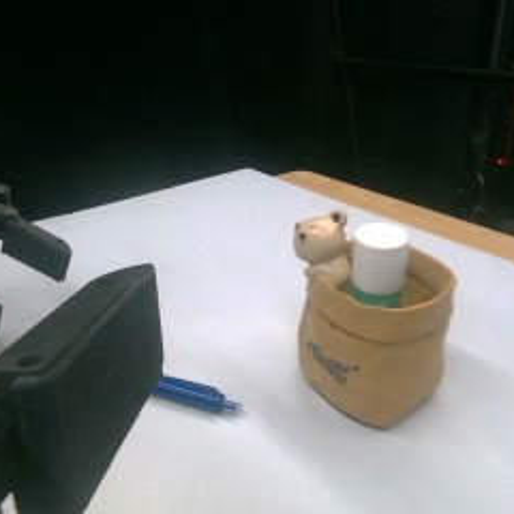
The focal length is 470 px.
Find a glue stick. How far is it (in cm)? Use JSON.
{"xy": [382, 238], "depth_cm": 21.3}
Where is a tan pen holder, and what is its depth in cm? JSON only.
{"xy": [369, 348], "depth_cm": 22.4}
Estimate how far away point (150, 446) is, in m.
0.24
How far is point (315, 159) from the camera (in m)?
1.53
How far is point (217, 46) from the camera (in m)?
1.18
